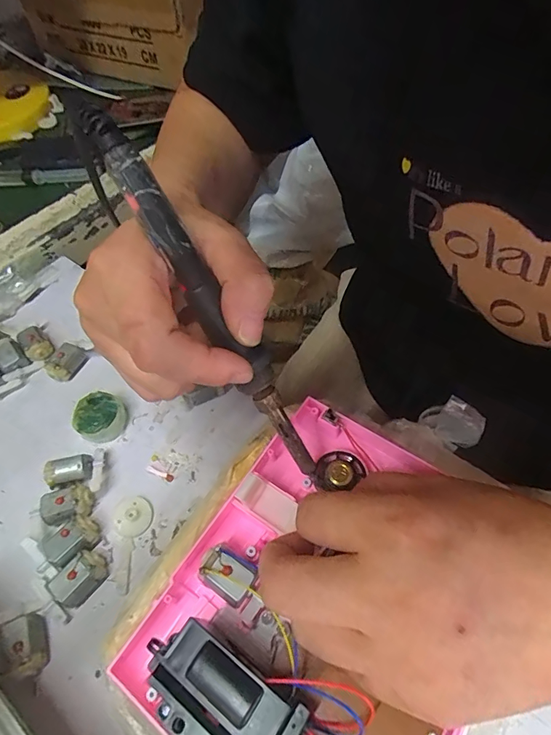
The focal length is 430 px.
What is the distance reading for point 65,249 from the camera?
42.9cm

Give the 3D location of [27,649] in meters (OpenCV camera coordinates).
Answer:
(-0.125, 0.142, 0.219)

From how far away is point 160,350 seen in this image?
16.4cm

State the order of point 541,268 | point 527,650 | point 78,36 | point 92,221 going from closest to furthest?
point 527,650 → point 541,268 → point 92,221 → point 78,36

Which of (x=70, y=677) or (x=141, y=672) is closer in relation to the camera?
(x=141, y=672)

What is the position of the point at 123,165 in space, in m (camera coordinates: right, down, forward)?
(-0.058, -0.077, 0.167)

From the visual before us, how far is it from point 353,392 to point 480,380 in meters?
0.117

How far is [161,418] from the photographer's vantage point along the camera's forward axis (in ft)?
1.005

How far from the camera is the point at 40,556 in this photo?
249 mm

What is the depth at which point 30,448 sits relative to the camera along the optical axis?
304 millimetres

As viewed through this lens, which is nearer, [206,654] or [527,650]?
[527,650]

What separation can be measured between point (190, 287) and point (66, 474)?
163 millimetres

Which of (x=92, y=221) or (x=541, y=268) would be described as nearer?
(x=541, y=268)

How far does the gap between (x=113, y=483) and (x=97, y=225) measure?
11.31 inches

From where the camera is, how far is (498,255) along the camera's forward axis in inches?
7.97

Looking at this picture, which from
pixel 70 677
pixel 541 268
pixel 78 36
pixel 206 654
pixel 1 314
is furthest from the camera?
pixel 78 36

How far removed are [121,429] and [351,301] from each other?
243 millimetres

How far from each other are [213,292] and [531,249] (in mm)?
138

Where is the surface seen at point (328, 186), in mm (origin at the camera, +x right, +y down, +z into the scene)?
(76, -259, 622)

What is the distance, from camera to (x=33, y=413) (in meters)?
0.321

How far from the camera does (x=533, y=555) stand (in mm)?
147

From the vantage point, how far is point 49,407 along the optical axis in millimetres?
321

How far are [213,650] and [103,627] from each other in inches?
4.05
